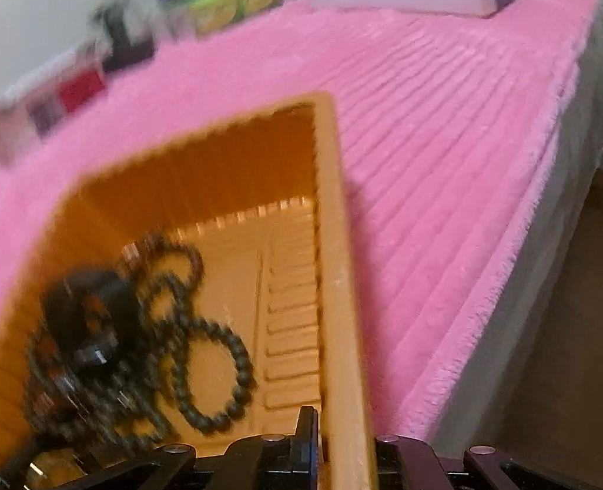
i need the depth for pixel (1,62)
113.8 cm
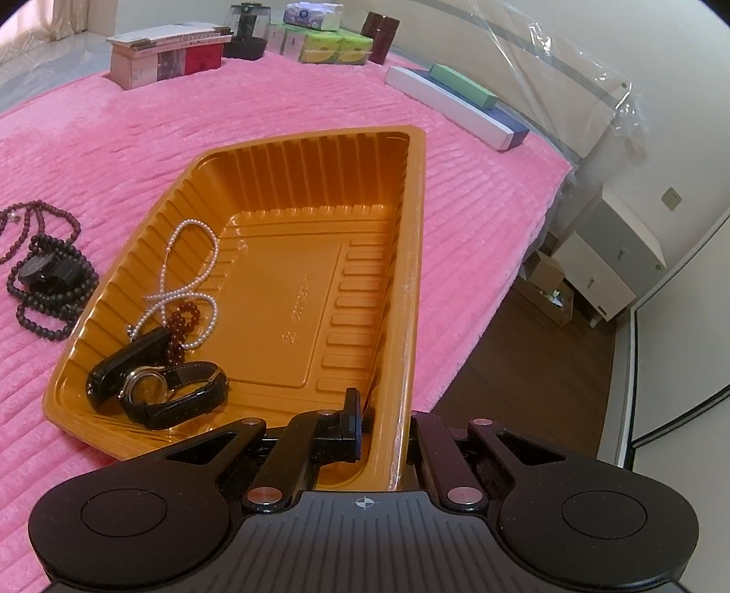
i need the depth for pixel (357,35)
74.7 cm
